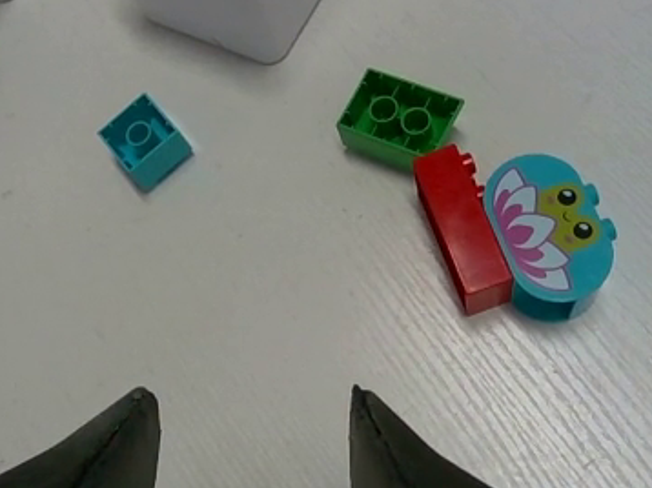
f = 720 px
How far to the side of the end effector does the green brick at (397, 121) lie (cm)? Answer: right: 5.6cm
how far do I still have to push forward to be even with the green brick at (397, 121)
Report lengths in cm. Answer: ~19.1cm
